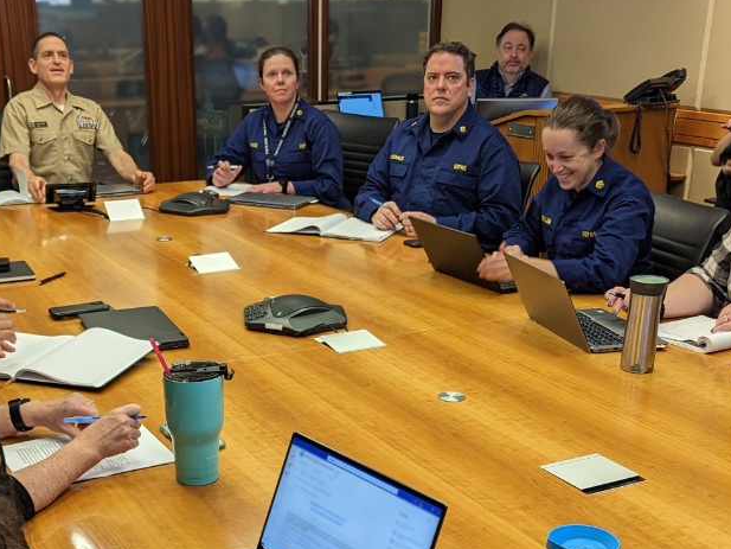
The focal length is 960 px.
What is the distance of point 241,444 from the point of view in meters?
1.79

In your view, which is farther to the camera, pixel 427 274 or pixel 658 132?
pixel 658 132

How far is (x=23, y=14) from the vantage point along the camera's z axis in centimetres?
558

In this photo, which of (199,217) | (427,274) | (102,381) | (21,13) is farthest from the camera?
(21,13)

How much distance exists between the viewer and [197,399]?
5.15 feet

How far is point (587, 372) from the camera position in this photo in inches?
87.0

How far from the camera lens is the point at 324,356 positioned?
228cm

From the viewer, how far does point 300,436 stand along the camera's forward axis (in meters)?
1.32

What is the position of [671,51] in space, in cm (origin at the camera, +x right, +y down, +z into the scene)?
(180, -131, 582)

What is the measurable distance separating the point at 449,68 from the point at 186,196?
3.94 feet

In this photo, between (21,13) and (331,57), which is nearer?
(21,13)

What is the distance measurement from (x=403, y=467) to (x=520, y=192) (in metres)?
2.27

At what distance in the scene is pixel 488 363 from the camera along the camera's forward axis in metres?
2.25

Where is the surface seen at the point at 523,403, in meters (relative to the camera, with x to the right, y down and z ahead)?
(0.33, 0.27, 2.02)

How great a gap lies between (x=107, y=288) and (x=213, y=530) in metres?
1.48

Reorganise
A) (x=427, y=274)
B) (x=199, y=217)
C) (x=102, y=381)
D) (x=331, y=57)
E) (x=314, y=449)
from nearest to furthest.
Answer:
(x=314, y=449)
(x=102, y=381)
(x=427, y=274)
(x=199, y=217)
(x=331, y=57)

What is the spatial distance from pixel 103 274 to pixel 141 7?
342cm

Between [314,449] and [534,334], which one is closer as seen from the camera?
[314,449]

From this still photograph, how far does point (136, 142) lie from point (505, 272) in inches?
155

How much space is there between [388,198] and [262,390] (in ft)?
7.07

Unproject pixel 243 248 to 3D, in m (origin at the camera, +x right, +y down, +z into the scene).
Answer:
(-0.43, -0.09, 3.33)

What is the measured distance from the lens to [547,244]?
333 cm

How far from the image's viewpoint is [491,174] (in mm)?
3784
